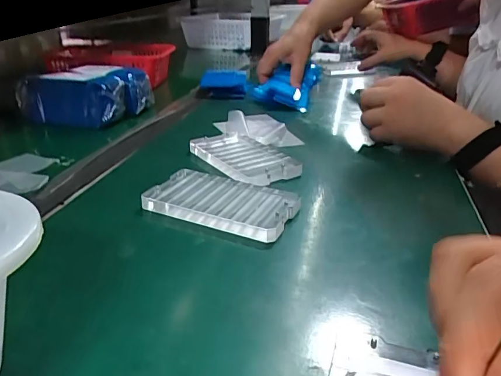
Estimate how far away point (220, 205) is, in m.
0.359
